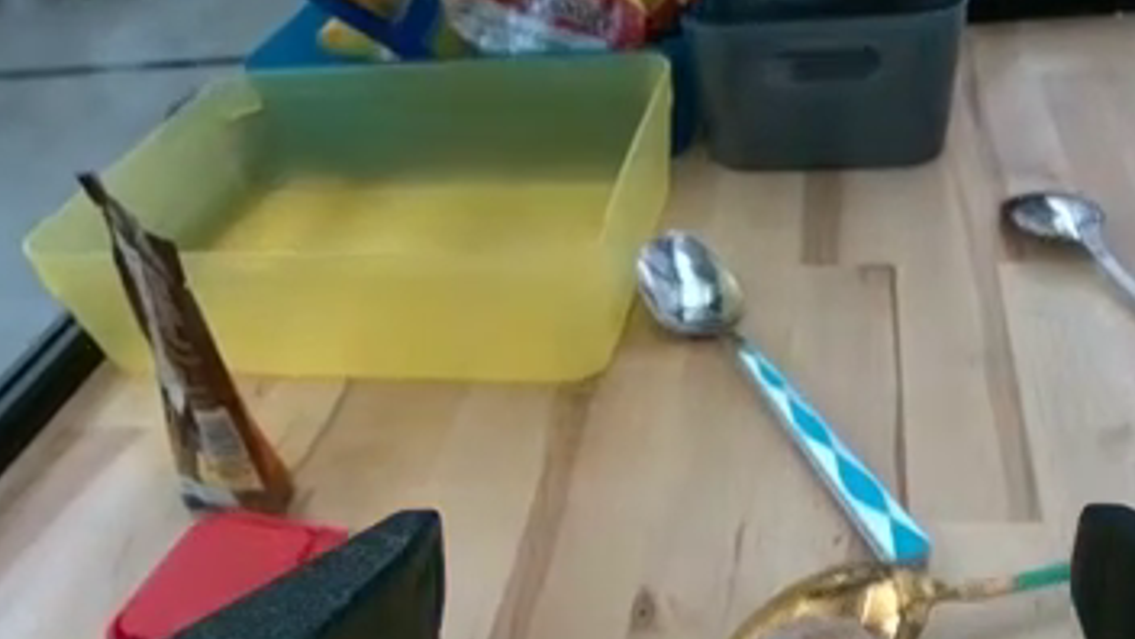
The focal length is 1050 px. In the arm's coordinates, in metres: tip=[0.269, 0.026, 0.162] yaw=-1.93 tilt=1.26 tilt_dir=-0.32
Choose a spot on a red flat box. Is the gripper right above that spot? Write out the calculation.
Red flat box: pixel (220, 572)
Where the gripper would land: below the image
Gap right in the image ≈ -0.133 m
Gap up in the image ≈ 0.094 m
Image right, in the arm's axes = (cos(yaw), sin(yaw)) = (cos(-1.93), sin(-1.93)) = (-0.352, -0.936)
Image up, in the arm's axes = (-sin(yaw), cos(yaw)) = (0.936, -0.352)
Move = gap right × image right + gap up × image up = -0.133 × (-0.352, -0.936) + 0.094 × (0.936, -0.352) = (0.135, 0.091) m
Target = tip + move = (0.269, 0.026) + (0.135, 0.091) = (0.404, 0.117) m
Length of the move = √(0.135² + 0.091²) = 0.163 m
Lined up (within 0.02 m)? 0.163 ≥ 0.02, so no
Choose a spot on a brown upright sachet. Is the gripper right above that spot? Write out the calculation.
Brown upright sachet: pixel (178, 375)
Where the gripper would land: below the image
Gap right in the image ≈ -0.189 m
Gap up in the image ≈ 0.196 m
Image right, in the arm's axes = (cos(yaw), sin(yaw)) = (cos(-1.93), sin(-1.93)) = (-0.352, -0.936)
Image up, in the arm's axes = (-sin(yaw), cos(yaw)) = (0.936, -0.352)
Move = gap right × image right + gap up × image up = -0.189 × (-0.352, -0.936) + 0.196 × (0.936, -0.352) = (0.250, 0.108) m
Target = tip + move = (0.269, 0.026) + (0.250, 0.108) = (0.519, 0.134) m
Length of the move = √(0.250² + 0.108²) = 0.272 m
Lined up (within 0.02 m)? 0.272 ≥ 0.02, so no
